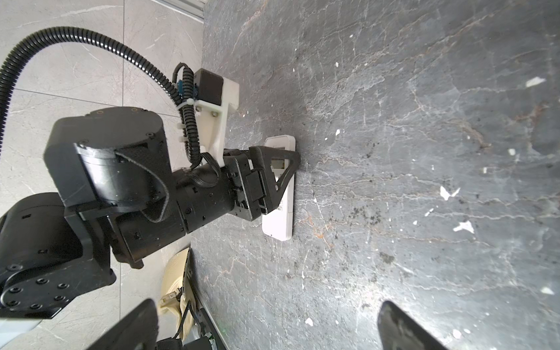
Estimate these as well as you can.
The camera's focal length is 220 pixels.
Distance from camera to the surface at (x=217, y=310) minus distance to the surface at (x=492, y=251): what is it (cm)? Answer: 34.0
Depth to the surface at (x=448, y=27), please. I need it in cm. Answer: 17.5
Does the surface at (x=233, y=187) appear closer to the camera than the surface at (x=439, y=309) in this picture? True or false? Answer: False
hey which is further back, the surface at (x=350, y=50) or the surface at (x=474, y=280) Answer: surface at (x=350, y=50)
In three-dimensional space, how far apart are the surface at (x=439, y=309) and the surface at (x=492, y=251) (cm)? Answer: 5.6
